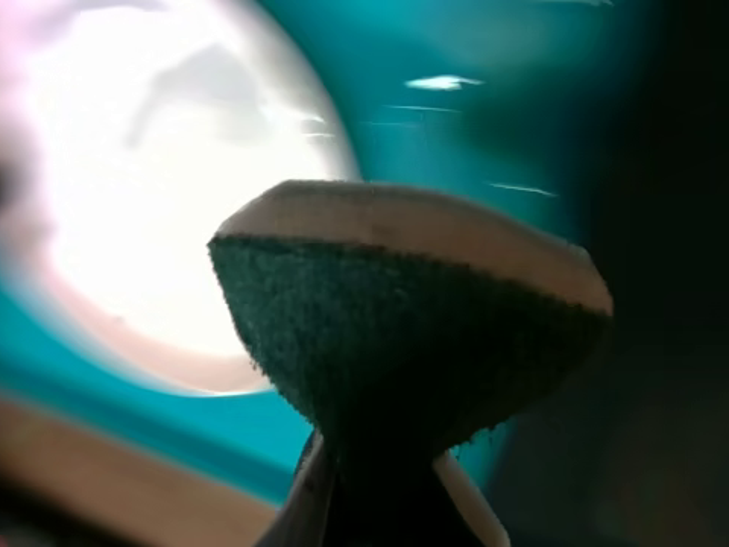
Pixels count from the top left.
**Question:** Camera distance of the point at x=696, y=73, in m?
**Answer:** Around 0.133 m.

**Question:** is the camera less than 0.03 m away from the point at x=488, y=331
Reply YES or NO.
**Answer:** NO.

